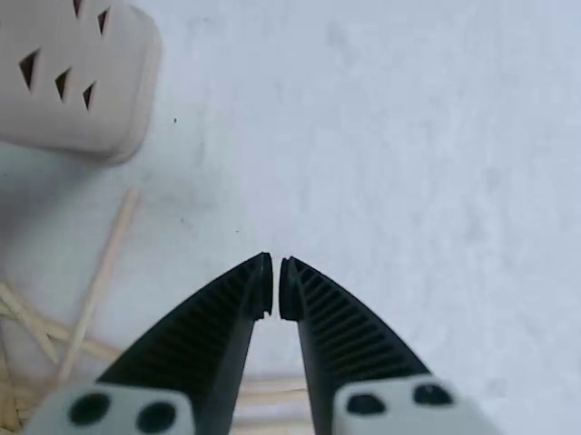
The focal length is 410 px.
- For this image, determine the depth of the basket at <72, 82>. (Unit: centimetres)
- 13.4cm.
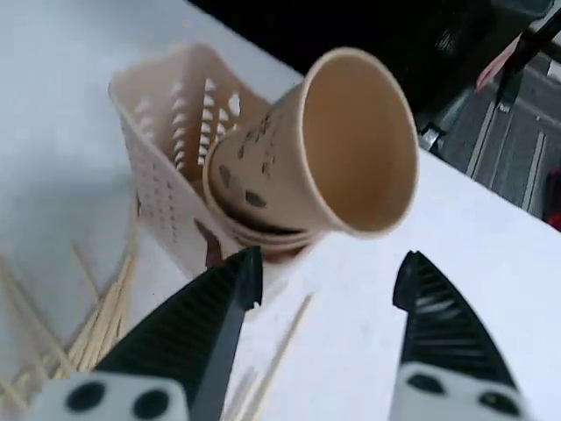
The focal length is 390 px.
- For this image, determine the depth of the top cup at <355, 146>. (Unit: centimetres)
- 20.2cm.
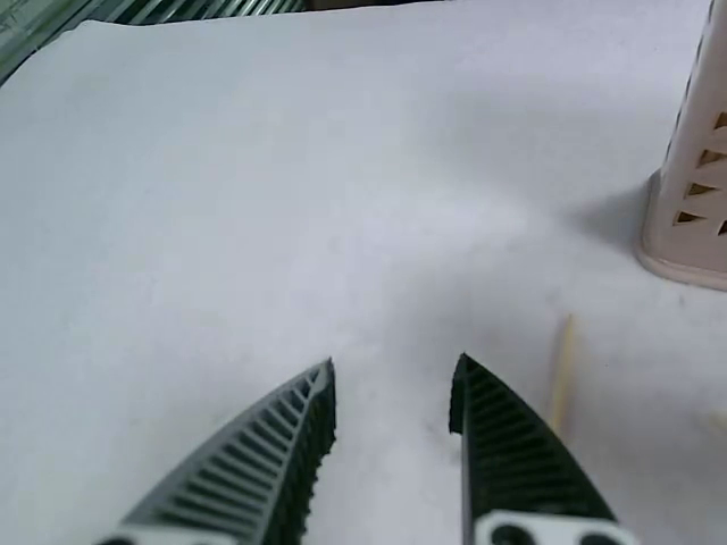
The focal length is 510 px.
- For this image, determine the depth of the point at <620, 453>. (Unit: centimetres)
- 18.1cm.
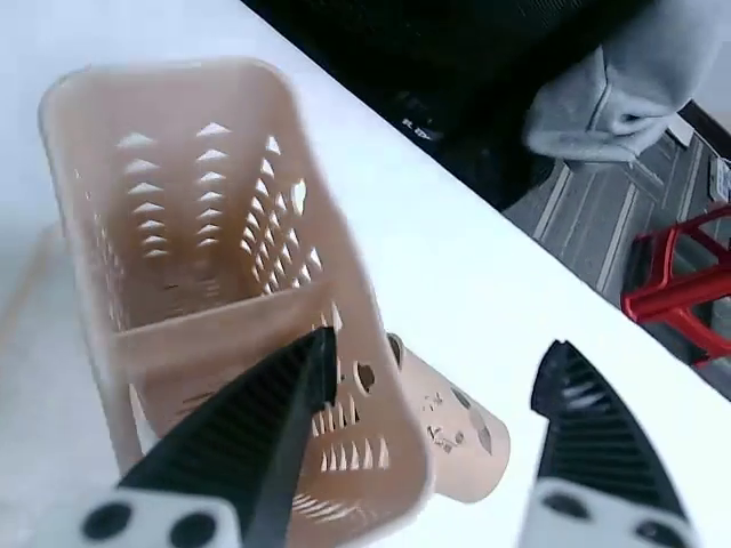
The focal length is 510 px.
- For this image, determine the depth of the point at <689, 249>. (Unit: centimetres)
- 157.9cm.
